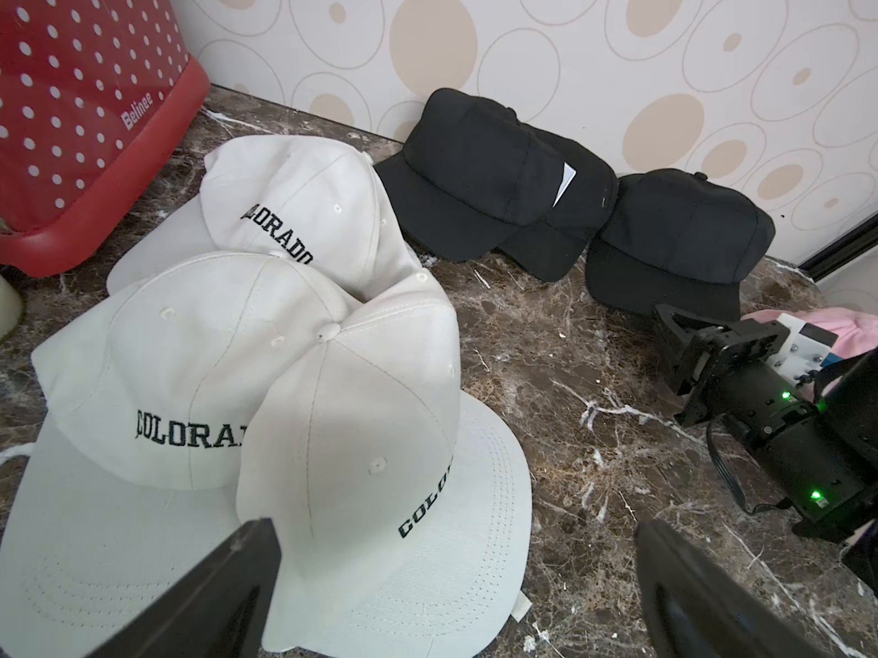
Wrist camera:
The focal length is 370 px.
[INFO] the white brim at <104, 538> offset from gripper (L/R): 19 cm to the left.
[INFO] fingertip approach distance the white brim at <104, 538>: 7 cm.
[INFO] the white brim at <104, 538> offset above or below gripper aim (wrist camera): 10 cm down.
